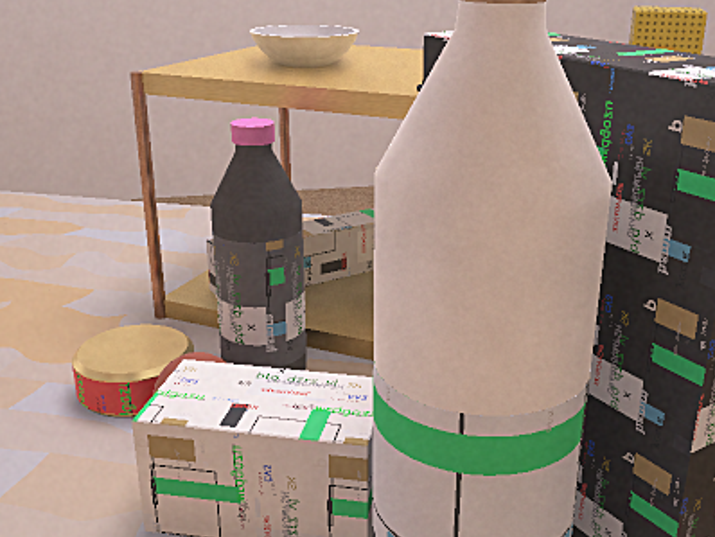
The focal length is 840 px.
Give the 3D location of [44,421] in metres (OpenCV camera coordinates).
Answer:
(-0.216, 0.106, 0.589)

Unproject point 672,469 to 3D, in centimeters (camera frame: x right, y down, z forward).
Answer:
(13.1, 8.3, 34.2)

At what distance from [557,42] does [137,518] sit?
0.35m

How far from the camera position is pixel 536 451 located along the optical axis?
31.1 cm

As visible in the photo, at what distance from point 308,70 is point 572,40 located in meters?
0.31

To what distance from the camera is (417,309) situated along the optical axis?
0.977 ft

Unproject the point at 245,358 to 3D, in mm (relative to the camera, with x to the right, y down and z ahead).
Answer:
(-82, 66, 623)

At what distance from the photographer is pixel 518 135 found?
0.28m

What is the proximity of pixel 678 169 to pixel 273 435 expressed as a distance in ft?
0.79

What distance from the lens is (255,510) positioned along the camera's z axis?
458mm

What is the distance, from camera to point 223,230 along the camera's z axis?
59.2 cm

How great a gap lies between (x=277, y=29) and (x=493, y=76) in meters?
0.49

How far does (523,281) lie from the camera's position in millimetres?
282

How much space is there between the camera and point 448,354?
0.30 metres

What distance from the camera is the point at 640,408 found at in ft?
1.15

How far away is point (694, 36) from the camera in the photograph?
1794 mm
